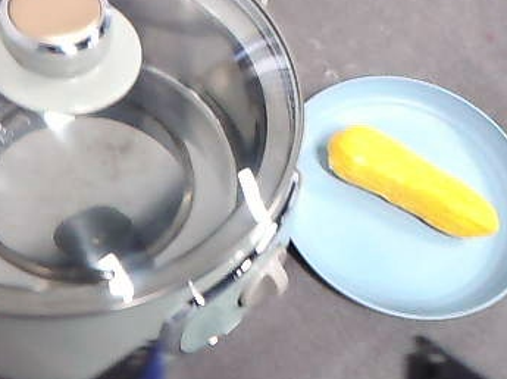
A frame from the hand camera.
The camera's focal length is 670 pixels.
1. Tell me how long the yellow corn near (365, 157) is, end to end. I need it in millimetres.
135 mm
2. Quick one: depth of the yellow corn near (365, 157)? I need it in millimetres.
471 mm
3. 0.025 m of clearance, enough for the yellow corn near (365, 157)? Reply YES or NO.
NO
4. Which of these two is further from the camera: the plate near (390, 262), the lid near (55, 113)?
the plate
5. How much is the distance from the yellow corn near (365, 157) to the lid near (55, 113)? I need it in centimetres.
23.6 cm
